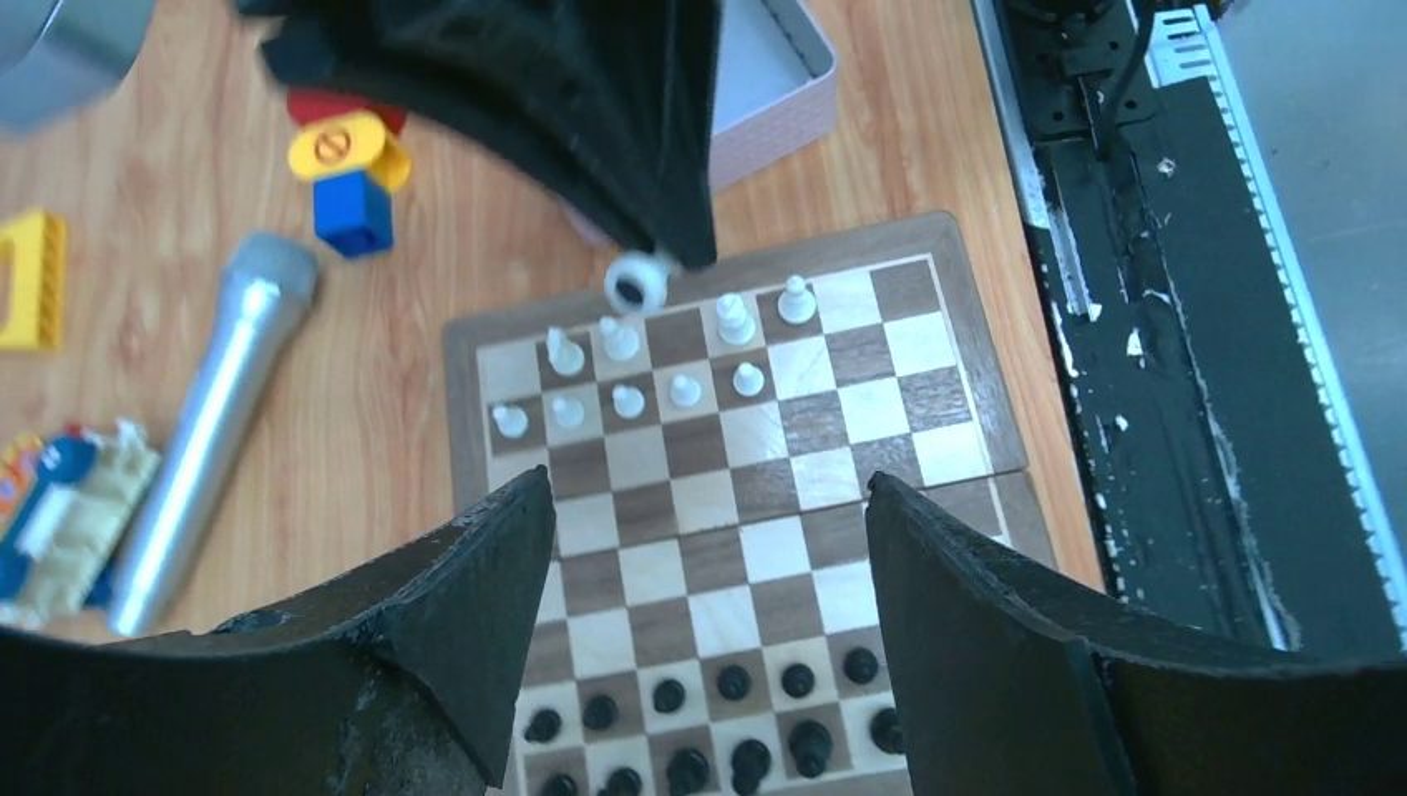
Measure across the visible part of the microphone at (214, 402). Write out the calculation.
Real size ≈ 23.3 cm
Opposite edges: (111, 631), (288, 241)
Apparent size = √((288 − 111)² + (631 − 241)²) = 428 px
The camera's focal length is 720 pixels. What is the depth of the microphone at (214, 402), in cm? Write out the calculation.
Distance = focal length × real size ÷ apparent size = 720 × 23.3 ÷ 428 = 39.2 cm
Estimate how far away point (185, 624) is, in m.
0.405
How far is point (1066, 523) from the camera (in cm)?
36.2
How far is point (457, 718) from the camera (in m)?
0.093
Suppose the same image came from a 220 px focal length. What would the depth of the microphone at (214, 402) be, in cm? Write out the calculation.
Distance = focal length × real size ÷ apparent size = 220 × 23.3 ÷ 428 = 12.0 cm
